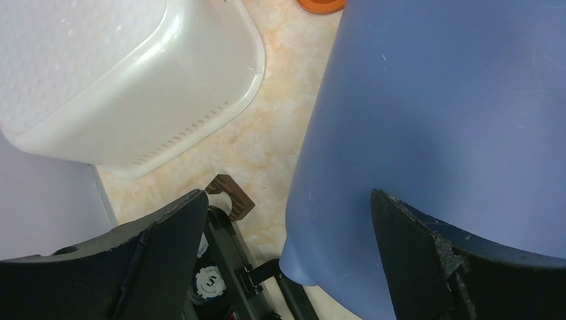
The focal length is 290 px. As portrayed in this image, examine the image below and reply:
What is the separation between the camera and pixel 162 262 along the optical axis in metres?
0.096

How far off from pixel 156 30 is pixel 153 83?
5.7cm

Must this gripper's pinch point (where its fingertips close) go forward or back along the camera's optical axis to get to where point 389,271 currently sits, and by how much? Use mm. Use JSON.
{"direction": "back", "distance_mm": 27}

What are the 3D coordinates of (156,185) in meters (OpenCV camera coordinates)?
(-0.204, 0.039, 0.447)

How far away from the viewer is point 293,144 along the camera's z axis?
38.6 cm

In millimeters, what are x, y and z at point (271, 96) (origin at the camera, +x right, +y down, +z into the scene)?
(-23, -89, 401)

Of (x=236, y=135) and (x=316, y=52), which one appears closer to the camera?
(x=316, y=52)

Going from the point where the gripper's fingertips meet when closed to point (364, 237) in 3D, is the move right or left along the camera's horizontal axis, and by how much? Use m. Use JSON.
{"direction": "right", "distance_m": 0.054}

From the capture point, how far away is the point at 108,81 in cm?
29.9

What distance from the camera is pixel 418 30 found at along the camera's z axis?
7.47 inches

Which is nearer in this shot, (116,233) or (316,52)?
(116,233)

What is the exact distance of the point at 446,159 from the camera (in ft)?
0.613

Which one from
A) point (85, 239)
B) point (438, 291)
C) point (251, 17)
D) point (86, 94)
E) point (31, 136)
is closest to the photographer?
point (438, 291)

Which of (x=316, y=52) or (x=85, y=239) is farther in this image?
(x=85, y=239)

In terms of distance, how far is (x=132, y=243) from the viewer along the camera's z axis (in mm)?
81

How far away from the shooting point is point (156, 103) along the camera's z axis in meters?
0.342

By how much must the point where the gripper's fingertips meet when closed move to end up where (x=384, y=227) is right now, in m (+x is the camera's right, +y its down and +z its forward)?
(0.043, 0.011, -0.021)

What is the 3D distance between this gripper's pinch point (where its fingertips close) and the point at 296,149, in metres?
0.238

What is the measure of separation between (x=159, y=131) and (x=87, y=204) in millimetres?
226

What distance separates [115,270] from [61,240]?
1.542 feet

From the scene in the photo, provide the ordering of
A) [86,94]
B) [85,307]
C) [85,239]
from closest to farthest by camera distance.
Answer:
[85,307]
[86,94]
[85,239]

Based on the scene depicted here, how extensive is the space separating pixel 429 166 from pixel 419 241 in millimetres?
109

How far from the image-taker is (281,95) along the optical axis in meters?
0.397

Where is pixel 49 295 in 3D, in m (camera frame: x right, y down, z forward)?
(-0.045, 0.026, 0.054)

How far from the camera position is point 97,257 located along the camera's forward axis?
65 millimetres

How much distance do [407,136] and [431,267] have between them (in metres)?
0.124

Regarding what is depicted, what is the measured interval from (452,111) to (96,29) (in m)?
0.354
